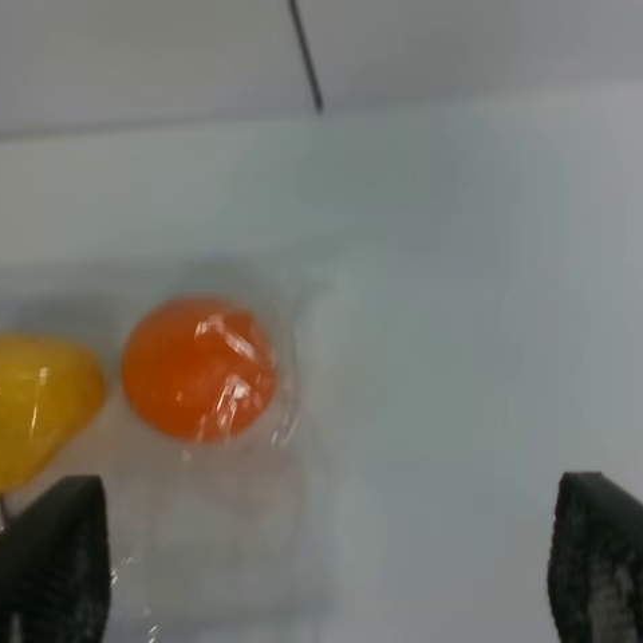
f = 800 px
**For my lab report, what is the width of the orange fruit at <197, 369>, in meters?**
0.079 meters

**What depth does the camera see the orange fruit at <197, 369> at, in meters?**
0.391 meters

